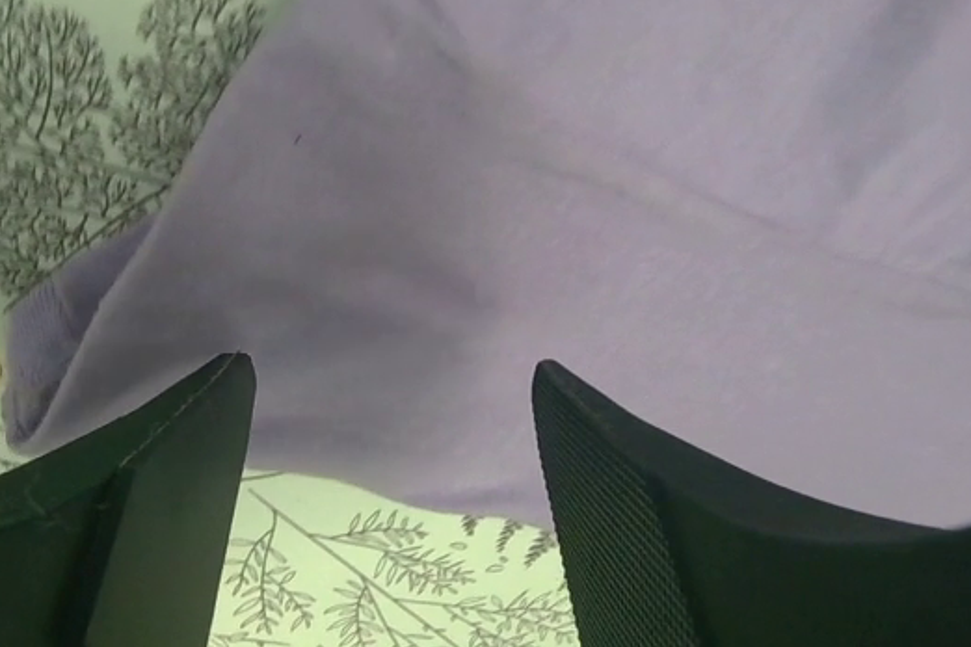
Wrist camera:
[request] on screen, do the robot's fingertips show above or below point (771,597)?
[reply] above
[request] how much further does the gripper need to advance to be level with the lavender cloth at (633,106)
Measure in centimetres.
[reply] 4
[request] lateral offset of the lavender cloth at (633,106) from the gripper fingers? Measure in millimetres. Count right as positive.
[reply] +51
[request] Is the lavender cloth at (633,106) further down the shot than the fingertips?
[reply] no
